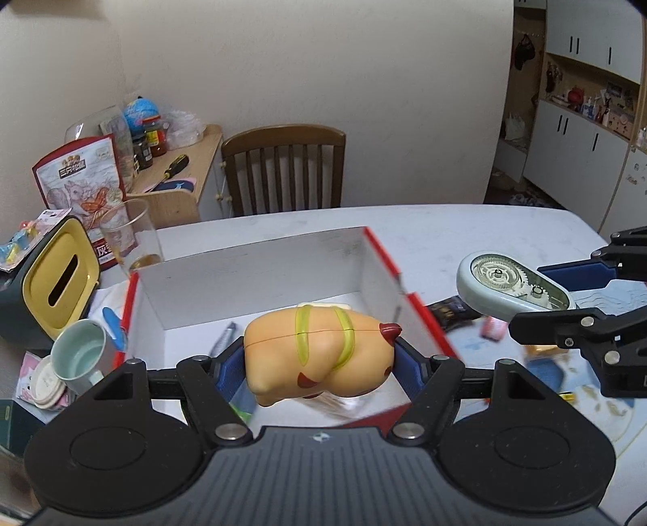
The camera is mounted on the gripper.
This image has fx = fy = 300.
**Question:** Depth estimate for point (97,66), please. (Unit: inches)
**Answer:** ~22.3 inches.

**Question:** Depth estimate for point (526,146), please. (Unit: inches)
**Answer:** ~87.0 inches.

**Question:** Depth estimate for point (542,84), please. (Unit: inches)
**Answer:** ~68.4 inches.

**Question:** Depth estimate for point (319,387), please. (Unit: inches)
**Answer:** ~5.0 inches.

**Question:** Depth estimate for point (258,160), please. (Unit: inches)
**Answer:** ~42.5 inches.

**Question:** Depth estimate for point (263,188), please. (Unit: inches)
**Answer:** ~44.9 inches.

